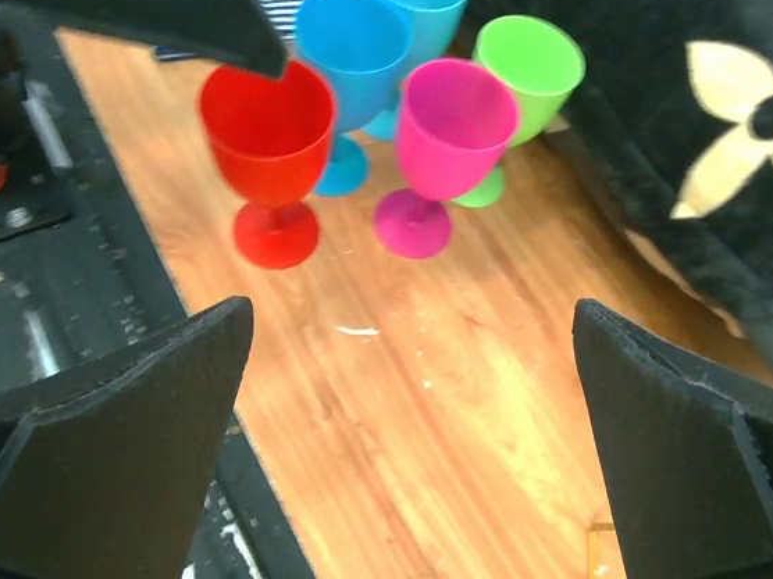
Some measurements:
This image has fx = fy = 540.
<question>How much more forward travel do the fingers need to be level with the flowered black pillow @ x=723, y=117, in cm? Leave out the unit.</question>
<answer>24.5</answer>
<question>Tell me the sideways distance I'd have to cover to line up with the flowered black pillow. Give it in cm. Leave out the unit. Count right as positive.</question>
<answer>+22.0</answer>
